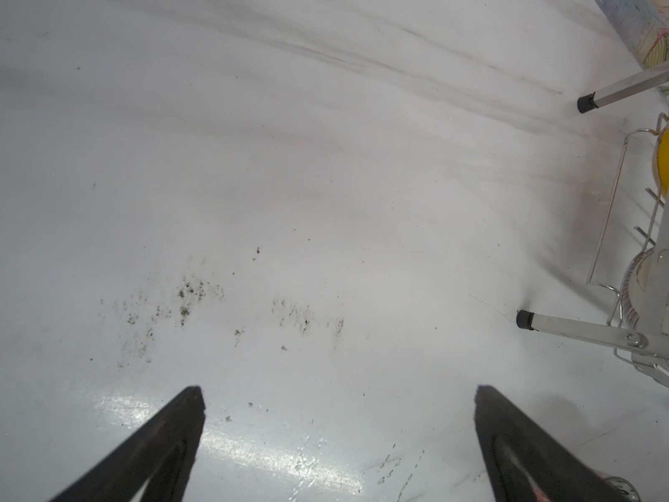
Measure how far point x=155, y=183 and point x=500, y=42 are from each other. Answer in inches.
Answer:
~12.2 inches
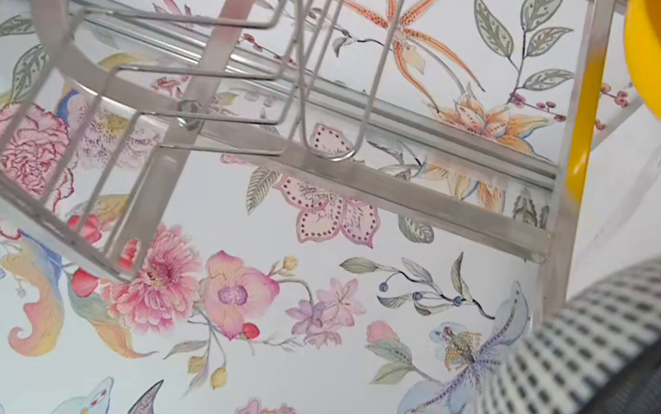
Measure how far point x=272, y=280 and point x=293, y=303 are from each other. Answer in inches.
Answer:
~1.5 inches
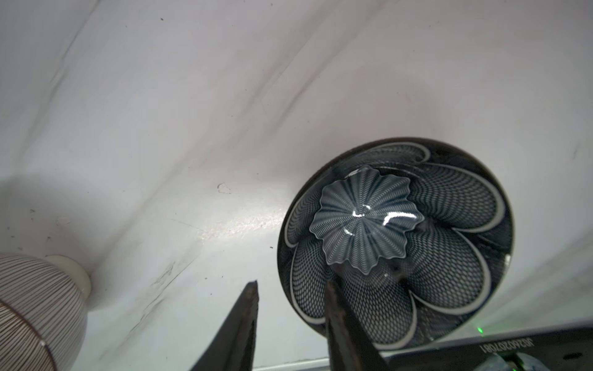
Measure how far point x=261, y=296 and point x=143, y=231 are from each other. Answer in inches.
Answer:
~4.4 inches
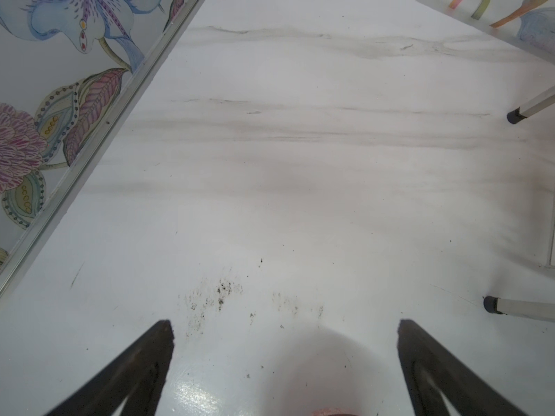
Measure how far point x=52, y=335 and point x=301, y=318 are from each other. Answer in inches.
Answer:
~8.9 inches
